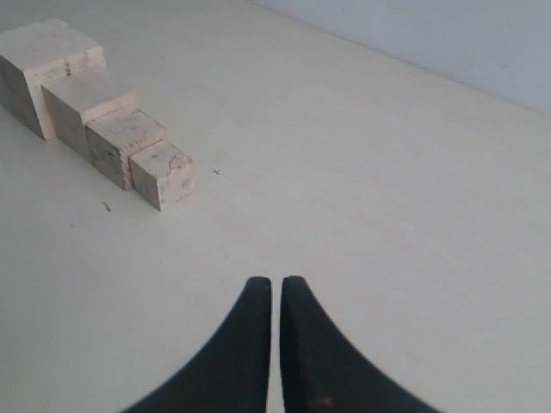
In this picture, how far from the camera is the spot at (x=154, y=297)? Report lengths in inches. A rough figure will do. Answer: 12in
Measure the straight-line distance from the spot at (x=139, y=130) to the spot at (x=154, y=297). Report lengths in inches. A rough figure will do. Answer: 6in
What is the distance between the camera and the spot at (x=139, y=130)? Report lengths in inches. A rough figure will do. Answer: 15in
Say the depth of the spot at (x=79, y=374). Report lengths in inches. A rough figure will do. Answer: 11in
